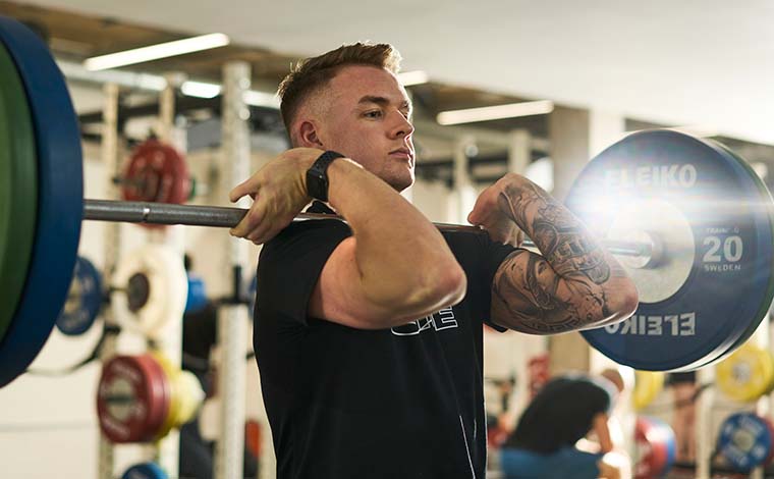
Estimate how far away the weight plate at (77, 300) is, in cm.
493.8
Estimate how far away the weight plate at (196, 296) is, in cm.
513.5
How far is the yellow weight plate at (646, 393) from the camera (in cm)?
701.6
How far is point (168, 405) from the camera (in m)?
4.816
